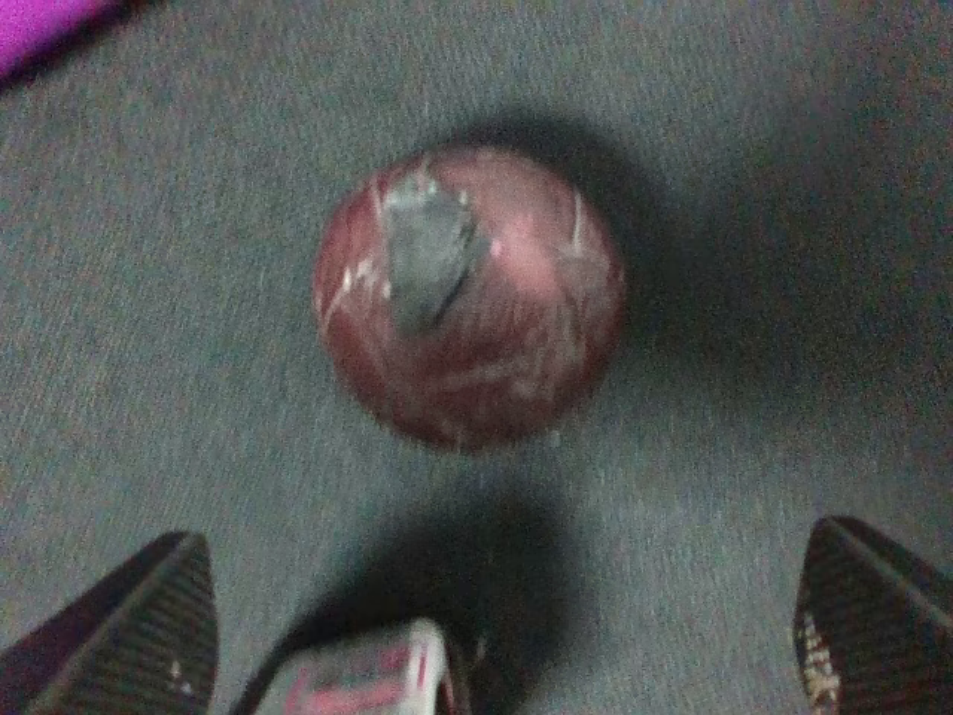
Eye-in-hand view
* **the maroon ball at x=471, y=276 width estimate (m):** 0.052
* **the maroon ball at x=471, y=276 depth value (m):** 0.143
